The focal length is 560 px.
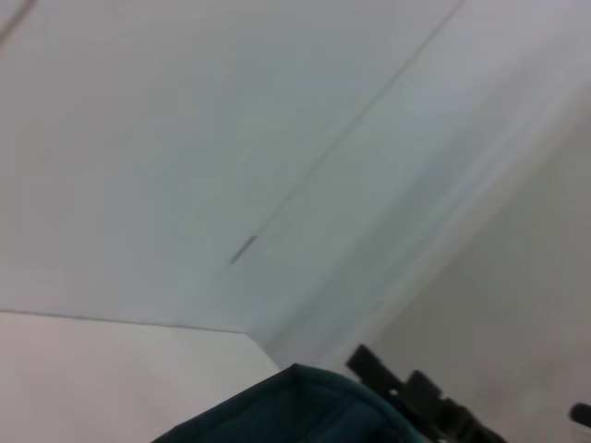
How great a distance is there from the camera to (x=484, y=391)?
1.501 metres

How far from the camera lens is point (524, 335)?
1508 millimetres

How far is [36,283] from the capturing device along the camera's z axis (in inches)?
17.02

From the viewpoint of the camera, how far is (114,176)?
40.8 centimetres

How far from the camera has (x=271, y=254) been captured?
2.236 ft

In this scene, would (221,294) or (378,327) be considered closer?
(221,294)

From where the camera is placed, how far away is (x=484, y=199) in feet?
4.283

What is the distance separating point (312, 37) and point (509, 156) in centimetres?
85.3

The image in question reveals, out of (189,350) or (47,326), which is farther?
(189,350)

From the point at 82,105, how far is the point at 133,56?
4.3 cm

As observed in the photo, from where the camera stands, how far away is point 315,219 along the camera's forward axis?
700mm

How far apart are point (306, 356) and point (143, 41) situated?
0.892 meters

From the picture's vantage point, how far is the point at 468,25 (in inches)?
24.71

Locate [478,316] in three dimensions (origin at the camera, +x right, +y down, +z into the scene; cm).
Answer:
(51.3, 25.0, 153.6)

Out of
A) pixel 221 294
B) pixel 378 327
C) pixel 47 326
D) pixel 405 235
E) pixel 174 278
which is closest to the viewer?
pixel 47 326

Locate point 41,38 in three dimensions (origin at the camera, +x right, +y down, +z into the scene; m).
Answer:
(-0.131, -0.098, 0.299)

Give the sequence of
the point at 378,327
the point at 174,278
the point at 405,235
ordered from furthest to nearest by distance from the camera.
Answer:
the point at 378,327, the point at 405,235, the point at 174,278

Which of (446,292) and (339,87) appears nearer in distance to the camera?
(339,87)

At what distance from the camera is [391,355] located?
155.6 cm

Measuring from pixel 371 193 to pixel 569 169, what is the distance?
101.5cm

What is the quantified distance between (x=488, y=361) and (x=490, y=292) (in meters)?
0.184

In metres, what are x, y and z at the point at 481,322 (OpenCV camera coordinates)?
(0.519, 0.267, 1.532)

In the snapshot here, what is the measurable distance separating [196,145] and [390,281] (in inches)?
32.43
